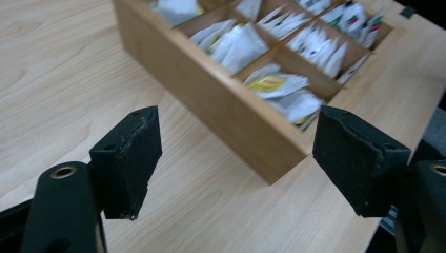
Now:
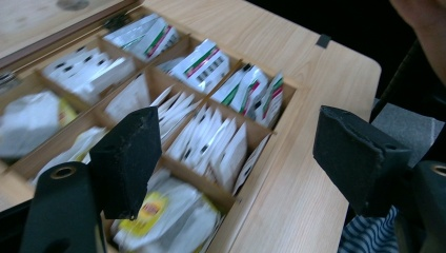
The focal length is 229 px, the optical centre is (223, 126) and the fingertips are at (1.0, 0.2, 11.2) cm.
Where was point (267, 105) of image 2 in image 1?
[365, 35]
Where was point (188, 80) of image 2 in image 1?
[299, 3]
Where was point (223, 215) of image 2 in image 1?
[327, 101]
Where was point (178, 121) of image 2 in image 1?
[293, 28]
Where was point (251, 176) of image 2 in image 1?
[356, 75]
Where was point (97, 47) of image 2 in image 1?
out of view
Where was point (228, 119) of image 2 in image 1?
[331, 39]
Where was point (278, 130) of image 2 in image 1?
[377, 52]
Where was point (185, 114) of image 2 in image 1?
[298, 24]
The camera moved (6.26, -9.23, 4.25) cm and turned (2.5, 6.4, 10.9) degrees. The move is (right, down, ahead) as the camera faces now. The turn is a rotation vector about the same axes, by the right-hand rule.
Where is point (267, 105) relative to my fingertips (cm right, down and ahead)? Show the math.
Match in image 1: (365, 35)
Lens distortion: small
With the camera's turn undone = (365, 35) rotated by (-2.5, -6.4, -10.9) degrees = (313, 30)
Parallax in y = 30 - 105 = -75 px
Pixels from centre = 30 - 126 = -96 px
Depth = (focal length * move down - pixels from centre * move ahead) / parallax = (229 * (-9.23) - (-96) * 4.25) / (-75) = (-2113.67 - (-408)) / (-75) = -1705.67 / (-75) = 22.7 cm
Right of the camera = (x - centre x) * depth / focal length = (267 - 223) * 22.7 / 229 = 4.4 cm
Down from the camera = (y - centre y) * depth / focal length = (105 - 126) * 22.7 / 229 = -2.1 cm
Offset = (right, down, depth) - fingertips = (4.4, -2.1, 22.7) - (1.0, 0.2, 11.2) = (3.4, -2.3, 11.5) cm
Between the fingers? no
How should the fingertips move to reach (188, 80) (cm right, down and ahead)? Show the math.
Match in image 1: (299, 3)
Lens distortion: small
With the camera's turn undone = (299, 3) rotated by (-2.5, -6.4, -10.9) degrees = (248, 9)
Parallax in y = 9 - 80 = -71 px
Pixels from centre = 9 - 126 = -117 px
Depth = (focal length * move down - pixels from centre * move ahead) / parallax = (229 * (-9.23) - (-117) * 4.25) / (-71) = (-2113.67 - (-497.25)) / (-71) = -1616.42 / (-71) = 22.8 cm
Right of the camera = (x - centre x) * depth / focal length = (188 - 223) * 22.8 / 229 = -3.5 cm
Down from the camera = (y - centre y) * depth / focal length = (80 - 126) * 22.8 / 229 = -4.6 cm
Offset = (right, down, depth) - fingertips = (-3.5, -4.6, 22.8) - (1.0, 0.2, 11.2) = (-4.5, -4.8, 11.6) cm
Between the fingers? no
